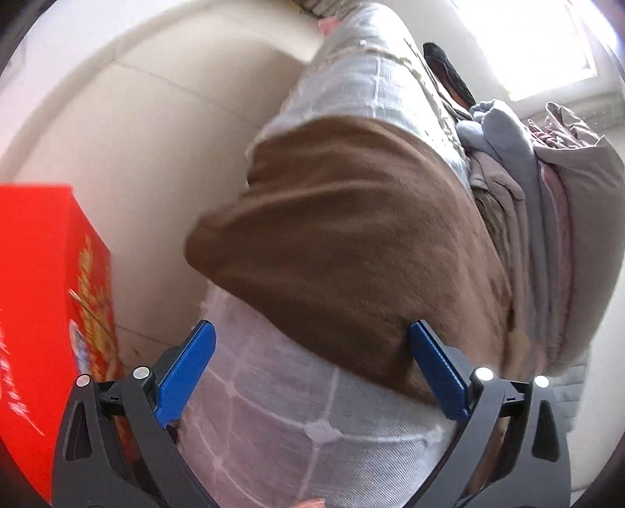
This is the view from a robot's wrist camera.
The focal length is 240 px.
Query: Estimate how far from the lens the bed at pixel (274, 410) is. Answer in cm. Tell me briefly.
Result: The z-distance from the camera to the bed at pixel (274, 410) is 9.5 cm.
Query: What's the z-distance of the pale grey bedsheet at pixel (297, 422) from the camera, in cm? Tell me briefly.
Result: The pale grey bedsheet at pixel (297, 422) lies at roughly 8.9 cm from the camera.
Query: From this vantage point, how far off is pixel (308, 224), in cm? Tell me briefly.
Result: The distance between the lens and pixel (308, 224) is 11.3 cm.
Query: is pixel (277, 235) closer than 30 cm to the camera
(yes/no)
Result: yes
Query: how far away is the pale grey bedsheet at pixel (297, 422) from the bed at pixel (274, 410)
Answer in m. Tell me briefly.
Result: The bed at pixel (274, 410) and the pale grey bedsheet at pixel (297, 422) are 0.013 m apart.
